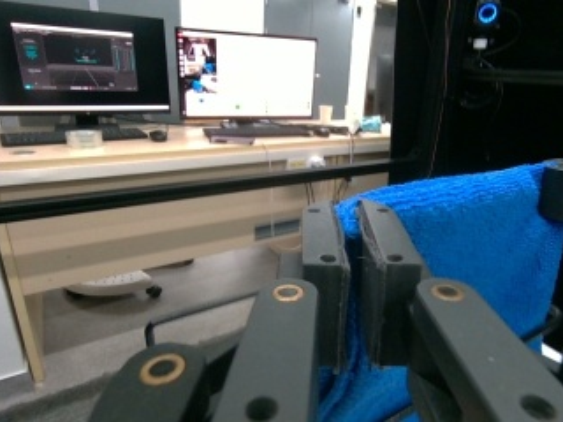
What's the range from the camera to the spot at pixel (87, 64), in feet?
Answer: Around 4.7 feet
What's the range from the camera to the towel located at (463, 238), in feet?
Answer: Around 0.5 feet
What's the range from the camera to the spot at pixel (336, 80), in feet?
Answer: Around 16.8 feet
What's the range from the camera to the spot at pixel (433, 130), in feet?
Answer: Around 4.4 feet
